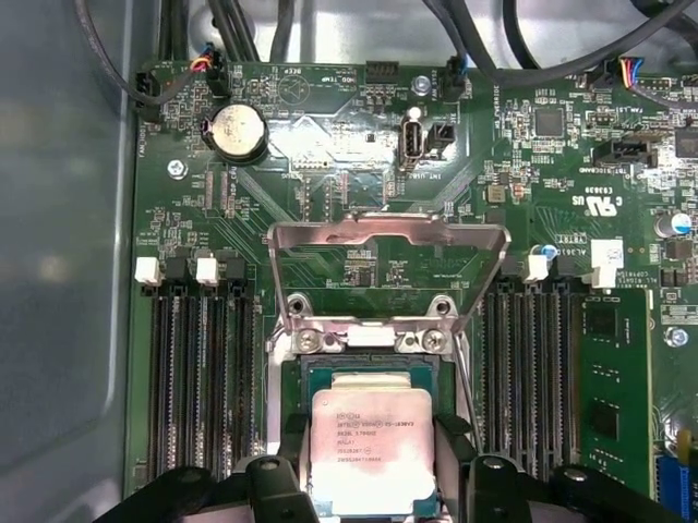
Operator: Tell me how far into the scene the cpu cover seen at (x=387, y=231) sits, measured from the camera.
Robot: 16.7 centimeters
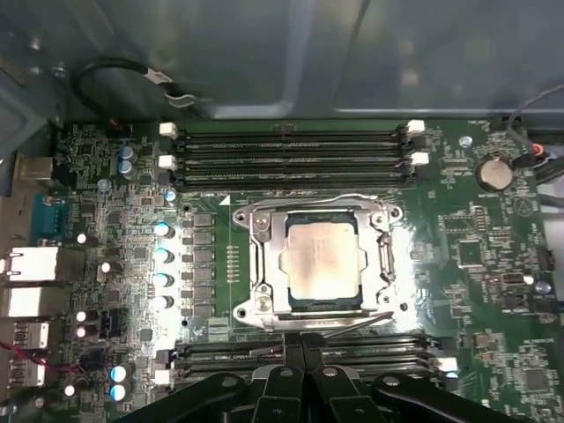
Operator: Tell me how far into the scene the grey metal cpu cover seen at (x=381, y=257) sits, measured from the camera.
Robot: 20.3 centimeters
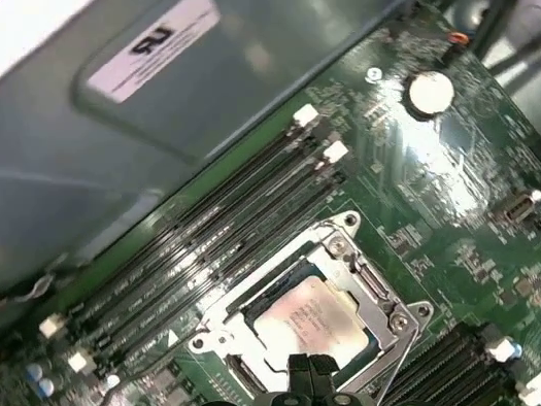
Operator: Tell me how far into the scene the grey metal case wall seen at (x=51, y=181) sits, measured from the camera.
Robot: 10.7 centimeters
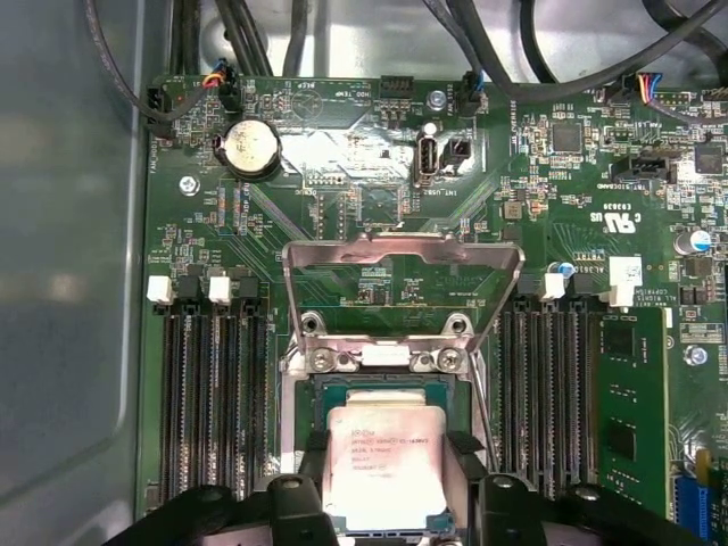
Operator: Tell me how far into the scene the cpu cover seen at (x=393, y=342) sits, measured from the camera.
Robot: 16.6 centimeters
